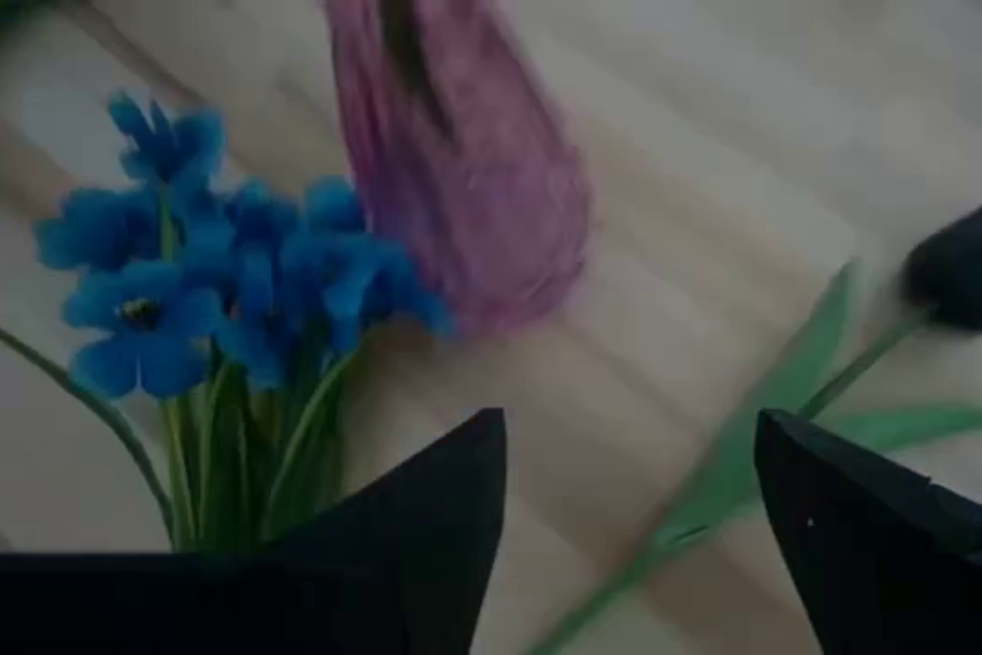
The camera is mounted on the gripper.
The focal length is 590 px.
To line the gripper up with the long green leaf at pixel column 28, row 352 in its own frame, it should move 19.9 centimetres left and 2.1 centimetres down.
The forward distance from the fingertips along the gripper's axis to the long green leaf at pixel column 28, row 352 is 8.8 centimetres.
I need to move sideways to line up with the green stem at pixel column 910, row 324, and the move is 9.6 centimetres right.
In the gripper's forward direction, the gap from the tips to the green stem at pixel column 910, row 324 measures 8.4 centimetres.
